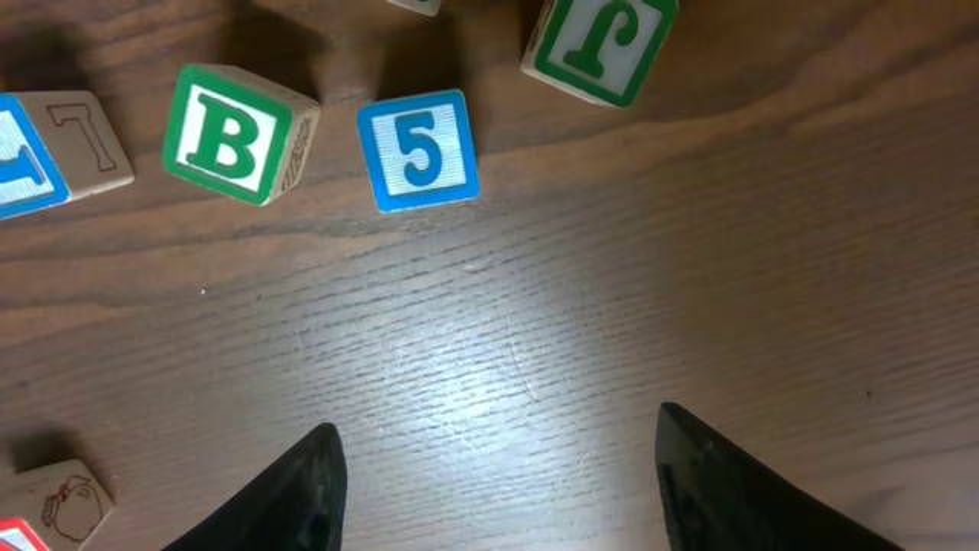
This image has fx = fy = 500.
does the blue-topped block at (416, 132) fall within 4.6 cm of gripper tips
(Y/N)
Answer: N
